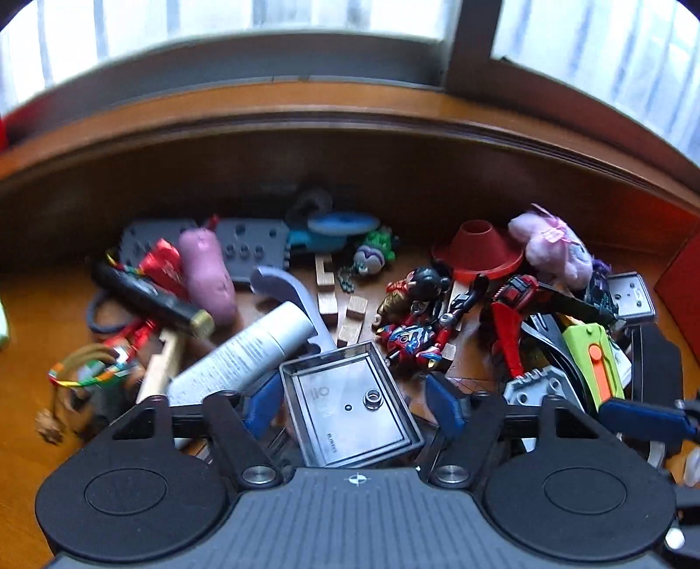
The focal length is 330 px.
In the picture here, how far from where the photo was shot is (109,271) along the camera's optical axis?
18.2 centimetres

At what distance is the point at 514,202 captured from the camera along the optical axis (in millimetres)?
245

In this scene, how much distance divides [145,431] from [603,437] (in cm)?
12.5

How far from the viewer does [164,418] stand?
7.6 cm

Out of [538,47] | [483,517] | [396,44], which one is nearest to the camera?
[483,517]

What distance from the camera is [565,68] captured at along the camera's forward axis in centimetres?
34.2

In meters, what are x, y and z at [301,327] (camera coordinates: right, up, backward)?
(-0.031, -0.013, -0.173)

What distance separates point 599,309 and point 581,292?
0.138 ft

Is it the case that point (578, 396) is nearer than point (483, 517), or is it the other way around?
point (483, 517)

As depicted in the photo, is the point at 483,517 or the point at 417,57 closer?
the point at 483,517

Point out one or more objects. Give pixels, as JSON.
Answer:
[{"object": "clear box", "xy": [350, 407]}]

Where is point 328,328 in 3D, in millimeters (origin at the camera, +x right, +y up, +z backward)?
(-18, -16, -194)

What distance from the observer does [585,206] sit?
25.3 cm

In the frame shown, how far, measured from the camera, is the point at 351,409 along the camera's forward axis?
0.132 meters

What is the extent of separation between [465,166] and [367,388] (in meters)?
0.174

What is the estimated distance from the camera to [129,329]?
0.169 m

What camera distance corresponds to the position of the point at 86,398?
121 millimetres

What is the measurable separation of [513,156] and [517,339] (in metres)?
0.142
